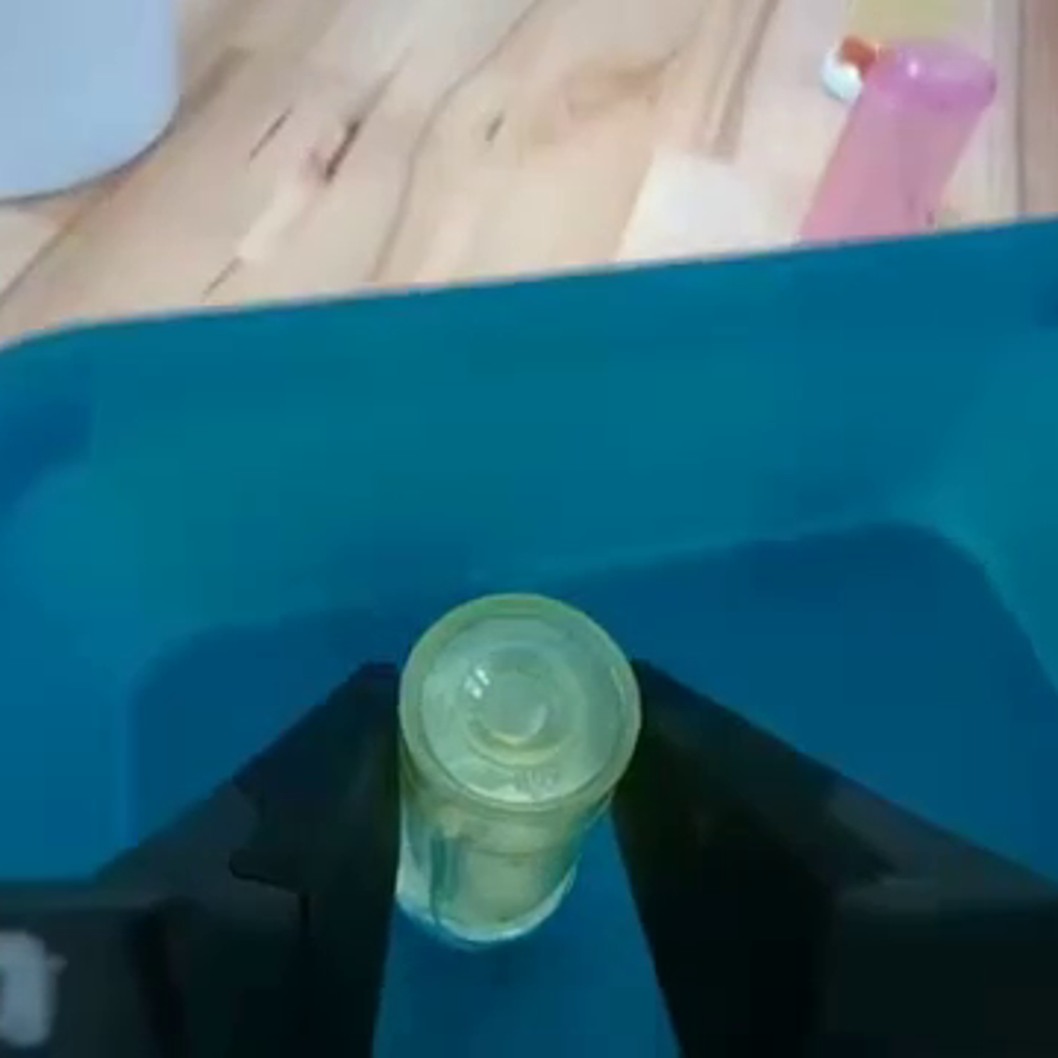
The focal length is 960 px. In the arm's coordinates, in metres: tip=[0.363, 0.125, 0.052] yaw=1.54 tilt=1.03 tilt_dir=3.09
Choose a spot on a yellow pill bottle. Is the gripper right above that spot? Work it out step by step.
Yellow pill bottle: at (506, 756)
Going straight down, the gripper lands at: (516, 707)
Offset right in the image ≈ -0.004 m
Offset up in the image ≈ -0.015 m
Image right, in the arm's axes = (cos(yaw), sin(yaw)) = (cos(1.54), sin(1.54)) = (0.031, 1.000)
Image up, in the arm's axes = (-sin(yaw), cos(yaw)) = (-1.000, 0.031)
Move = offset right * image right + offset up * image up = -0.004 * (0.031, 1.000) + (-0.015) * (-1.000, 0.031) = (0.015, -0.004) m
Target = tip + move = (0.363, 0.125) + (0.015, -0.004) = (0.378, 0.121) m
Length of the move = sqrt(0.015^2 + (-0.004)^2) = 0.016 m
Lined up (within 0.02 m)? 0.016 < 0.02, so yes
